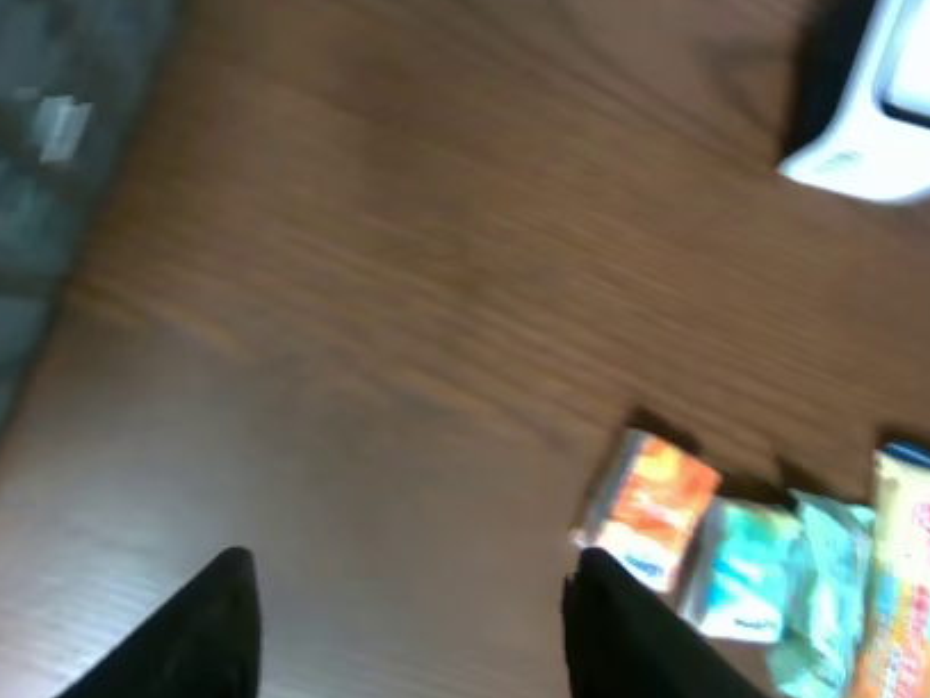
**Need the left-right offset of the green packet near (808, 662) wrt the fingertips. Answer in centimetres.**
Right by 21.3 cm.

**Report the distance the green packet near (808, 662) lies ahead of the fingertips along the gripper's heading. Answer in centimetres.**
20.2 cm.

